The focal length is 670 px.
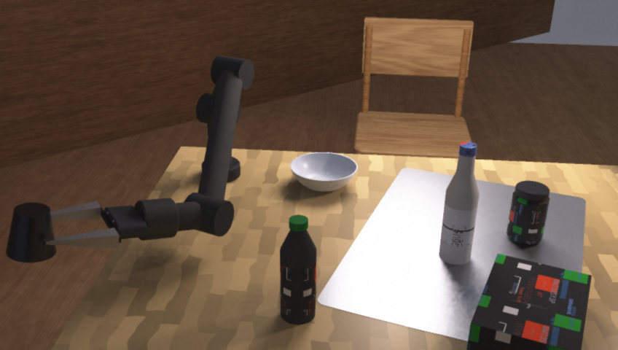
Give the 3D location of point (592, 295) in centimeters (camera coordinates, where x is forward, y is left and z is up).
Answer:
(117.4, -49.8, -21.1)

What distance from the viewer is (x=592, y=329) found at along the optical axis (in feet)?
3.579

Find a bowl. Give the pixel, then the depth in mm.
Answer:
(323,170), 1594 mm

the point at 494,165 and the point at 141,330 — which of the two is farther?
the point at 494,165

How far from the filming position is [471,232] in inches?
48.62

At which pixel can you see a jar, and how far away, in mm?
(528, 212), 1287 mm

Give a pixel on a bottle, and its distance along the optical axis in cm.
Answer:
(298, 273), 104.8 cm

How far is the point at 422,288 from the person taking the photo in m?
1.186

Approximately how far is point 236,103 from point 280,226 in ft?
0.940

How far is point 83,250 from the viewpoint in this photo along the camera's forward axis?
104.28 inches

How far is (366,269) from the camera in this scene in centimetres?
123.8

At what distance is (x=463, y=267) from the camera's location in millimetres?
1249

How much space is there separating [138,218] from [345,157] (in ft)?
1.886

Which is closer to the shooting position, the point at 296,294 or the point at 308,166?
the point at 296,294

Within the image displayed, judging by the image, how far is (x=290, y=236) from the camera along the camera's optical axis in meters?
1.042

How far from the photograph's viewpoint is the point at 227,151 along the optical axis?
4.441 ft

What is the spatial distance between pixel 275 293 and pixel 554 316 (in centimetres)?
45.8

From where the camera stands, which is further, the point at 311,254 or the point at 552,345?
the point at 311,254

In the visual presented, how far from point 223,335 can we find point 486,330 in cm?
40.7

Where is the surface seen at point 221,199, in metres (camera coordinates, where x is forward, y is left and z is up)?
(1.259, 0.164, -0.046)
